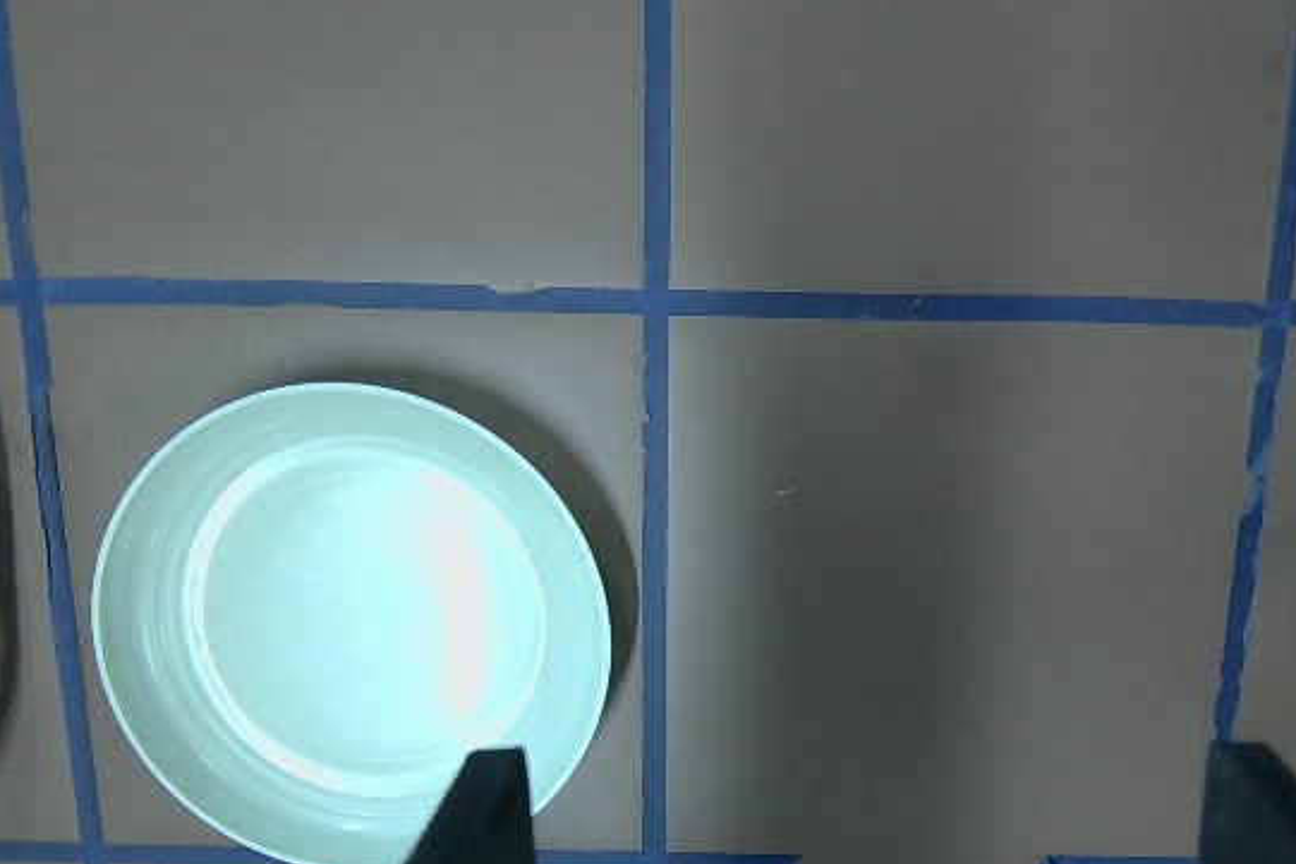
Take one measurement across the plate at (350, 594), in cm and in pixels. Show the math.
True size ≈ 19.2 cm
Edge pixels: (120, 719), (576, 525)
Size in the image = sqrt((576 - 120)^2 + (719 - 525)^2) = 496 px
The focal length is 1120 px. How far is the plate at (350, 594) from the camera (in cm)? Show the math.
Distance = focal length * true size / size in the image = 1120 * 19.2 / 496 = 43.4 cm
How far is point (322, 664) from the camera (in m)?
0.449
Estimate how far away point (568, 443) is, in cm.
43.7
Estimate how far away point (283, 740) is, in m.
0.454
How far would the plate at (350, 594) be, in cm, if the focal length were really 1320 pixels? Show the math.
Distance = focal length * true size / size in the image = 1320 * 19.2 / 496 = 51.1 cm
